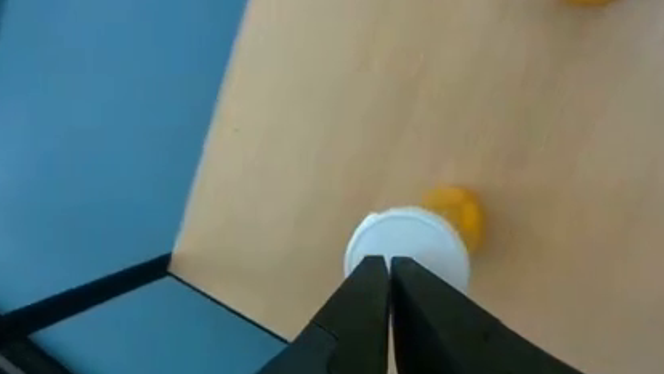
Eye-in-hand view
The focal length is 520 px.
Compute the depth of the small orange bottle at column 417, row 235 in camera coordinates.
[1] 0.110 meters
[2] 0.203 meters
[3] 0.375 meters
1
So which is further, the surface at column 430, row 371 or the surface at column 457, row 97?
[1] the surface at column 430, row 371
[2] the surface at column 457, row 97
2
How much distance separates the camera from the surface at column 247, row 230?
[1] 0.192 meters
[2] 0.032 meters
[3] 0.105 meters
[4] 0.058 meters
1
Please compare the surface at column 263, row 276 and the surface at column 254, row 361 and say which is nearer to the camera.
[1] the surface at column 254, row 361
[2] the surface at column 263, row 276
2
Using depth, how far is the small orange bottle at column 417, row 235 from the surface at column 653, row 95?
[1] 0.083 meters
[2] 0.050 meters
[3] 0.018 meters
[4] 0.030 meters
1
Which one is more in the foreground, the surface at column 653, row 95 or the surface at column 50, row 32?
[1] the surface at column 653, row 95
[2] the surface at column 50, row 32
1
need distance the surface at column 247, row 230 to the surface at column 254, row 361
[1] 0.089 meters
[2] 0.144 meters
1
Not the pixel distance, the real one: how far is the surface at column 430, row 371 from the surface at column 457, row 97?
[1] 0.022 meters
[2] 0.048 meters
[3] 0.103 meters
3
